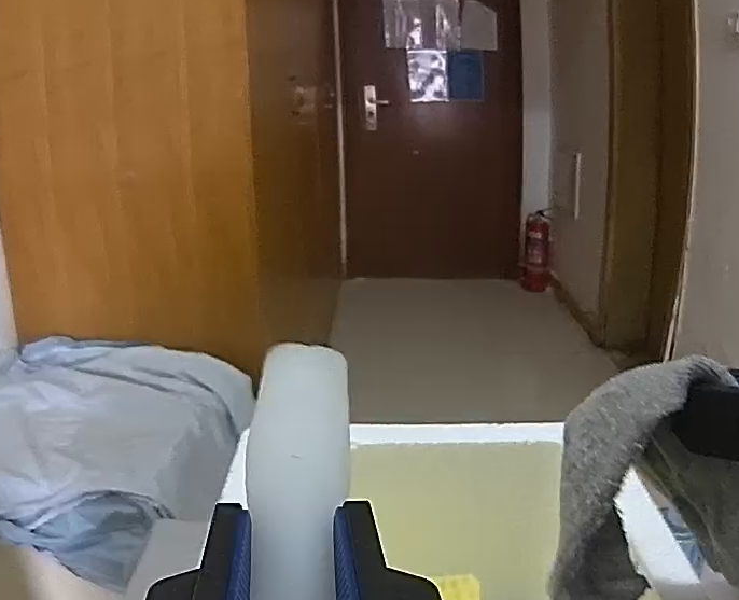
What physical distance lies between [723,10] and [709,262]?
760mm

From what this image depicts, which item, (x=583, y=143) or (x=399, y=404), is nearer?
(x=399, y=404)

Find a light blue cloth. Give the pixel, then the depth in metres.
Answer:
[70,452], 1.024 metres

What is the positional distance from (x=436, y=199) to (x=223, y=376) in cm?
268.7

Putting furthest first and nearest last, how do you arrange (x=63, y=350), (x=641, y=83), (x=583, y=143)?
1. (x=583, y=143)
2. (x=641, y=83)
3. (x=63, y=350)

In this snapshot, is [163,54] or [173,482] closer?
[173,482]

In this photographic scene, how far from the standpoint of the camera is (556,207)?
3.595 m

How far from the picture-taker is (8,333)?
1345mm

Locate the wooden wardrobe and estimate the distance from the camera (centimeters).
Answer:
(134,32), 119.2 centimeters

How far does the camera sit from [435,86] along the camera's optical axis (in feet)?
11.890

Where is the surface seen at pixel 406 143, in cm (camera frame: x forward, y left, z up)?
(372.0, -22.2, 89.0)

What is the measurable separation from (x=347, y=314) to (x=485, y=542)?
3.005 metres

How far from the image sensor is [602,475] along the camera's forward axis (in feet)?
0.525

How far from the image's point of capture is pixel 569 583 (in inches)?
6.29

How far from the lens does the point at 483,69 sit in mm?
3588

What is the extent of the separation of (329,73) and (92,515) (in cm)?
267.7

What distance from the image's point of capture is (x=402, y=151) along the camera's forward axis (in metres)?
3.732

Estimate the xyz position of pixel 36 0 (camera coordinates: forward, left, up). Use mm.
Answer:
(1163, 674, 646)

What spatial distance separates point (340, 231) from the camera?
376.5 cm
